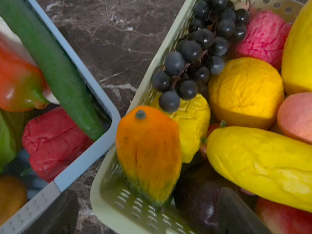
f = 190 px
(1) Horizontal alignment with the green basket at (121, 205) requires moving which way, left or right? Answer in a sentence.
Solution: The green basket at (121, 205) is positioned to the gripper's left.
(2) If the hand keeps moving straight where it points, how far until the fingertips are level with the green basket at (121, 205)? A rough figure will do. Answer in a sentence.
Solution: Ignoring sideways offset, the green basket at (121, 205) is ahead of the fingertips along the tool axis by 0.03 m.
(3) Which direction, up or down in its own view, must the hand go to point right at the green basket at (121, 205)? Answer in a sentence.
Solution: The gripper, to aim squarely at the green basket at (121, 205), must move in the image down.
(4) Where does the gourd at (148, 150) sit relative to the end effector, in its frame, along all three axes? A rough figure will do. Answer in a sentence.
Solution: Relative to the jaws and in their own frame, the gourd at (148, 150) is 0.00 m right, 0.01 m up and 0.03 m forward.
